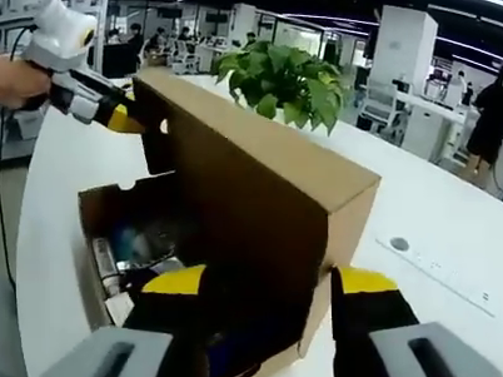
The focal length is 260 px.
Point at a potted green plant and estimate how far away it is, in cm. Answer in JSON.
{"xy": [277, 77], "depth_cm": 62.5}
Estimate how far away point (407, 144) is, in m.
2.88
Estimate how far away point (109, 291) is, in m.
0.23
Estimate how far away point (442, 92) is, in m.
4.49
